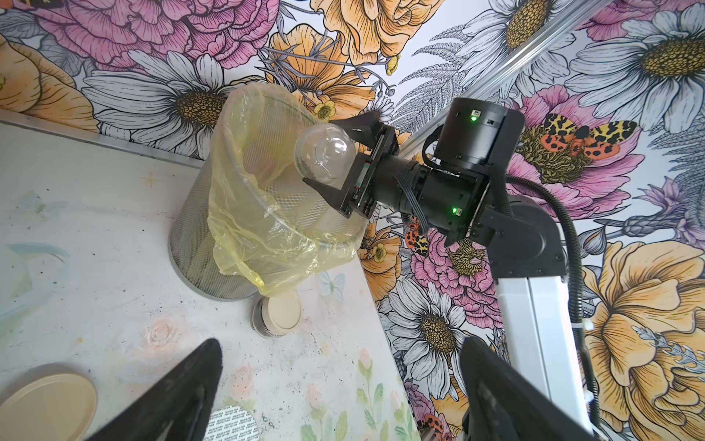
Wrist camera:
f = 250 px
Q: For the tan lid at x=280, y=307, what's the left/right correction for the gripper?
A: left 11.8 cm
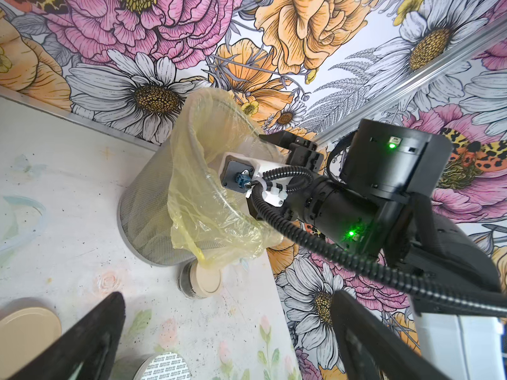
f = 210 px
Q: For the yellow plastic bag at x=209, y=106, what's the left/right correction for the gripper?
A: left 4.1 cm
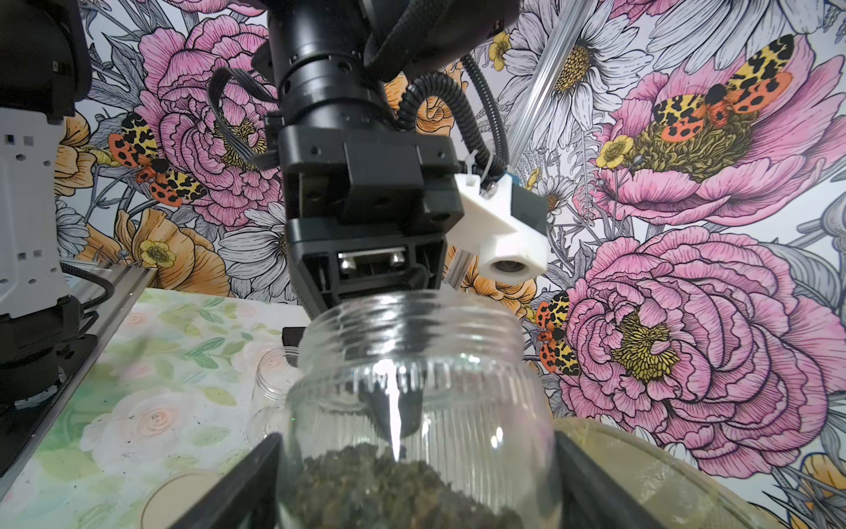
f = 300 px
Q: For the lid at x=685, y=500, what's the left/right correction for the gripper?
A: right 24.2 cm
